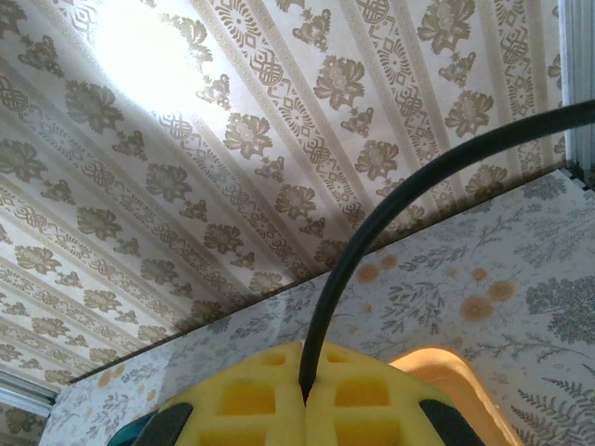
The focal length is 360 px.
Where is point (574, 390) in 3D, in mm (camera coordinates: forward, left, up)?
(380, -290, -178)

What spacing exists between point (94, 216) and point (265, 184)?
0.270 meters

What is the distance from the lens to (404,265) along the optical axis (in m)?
0.589

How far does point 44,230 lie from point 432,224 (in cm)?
63.6

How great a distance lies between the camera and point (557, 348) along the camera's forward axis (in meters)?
0.411

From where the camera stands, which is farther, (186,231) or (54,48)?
(186,231)

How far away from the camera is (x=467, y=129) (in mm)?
523

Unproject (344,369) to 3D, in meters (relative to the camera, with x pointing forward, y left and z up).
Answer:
(0.075, -0.009, -0.030)

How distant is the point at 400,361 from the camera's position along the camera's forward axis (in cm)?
42.7

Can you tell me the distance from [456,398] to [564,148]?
1.375 feet

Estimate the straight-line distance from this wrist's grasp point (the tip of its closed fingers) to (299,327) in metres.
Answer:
0.538

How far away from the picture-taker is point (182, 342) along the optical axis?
73.1 centimetres

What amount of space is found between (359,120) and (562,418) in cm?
41.2

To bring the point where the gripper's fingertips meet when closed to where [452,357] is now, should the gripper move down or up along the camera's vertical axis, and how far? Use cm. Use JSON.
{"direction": "down", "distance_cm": 11.5}

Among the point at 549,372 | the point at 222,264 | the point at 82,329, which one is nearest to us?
the point at 549,372

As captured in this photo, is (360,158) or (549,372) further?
(360,158)

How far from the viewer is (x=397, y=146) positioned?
530 mm

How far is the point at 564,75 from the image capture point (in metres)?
0.480

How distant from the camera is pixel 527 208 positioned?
54.5 cm

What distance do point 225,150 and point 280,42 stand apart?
0.160 metres

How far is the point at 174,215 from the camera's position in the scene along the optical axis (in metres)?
0.569

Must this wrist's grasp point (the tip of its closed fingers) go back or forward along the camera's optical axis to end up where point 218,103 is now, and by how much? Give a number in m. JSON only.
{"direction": "forward", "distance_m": 0.370}

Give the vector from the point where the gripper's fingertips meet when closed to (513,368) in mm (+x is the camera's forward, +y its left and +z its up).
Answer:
(327, -249, -135)

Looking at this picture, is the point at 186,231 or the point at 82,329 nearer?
the point at 186,231

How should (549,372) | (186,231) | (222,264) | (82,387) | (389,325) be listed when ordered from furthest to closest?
(82,387), (222,264), (186,231), (389,325), (549,372)

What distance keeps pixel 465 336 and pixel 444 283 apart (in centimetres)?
8.7

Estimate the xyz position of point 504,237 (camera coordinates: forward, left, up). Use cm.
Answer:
(53.4, -30.2, -2.2)
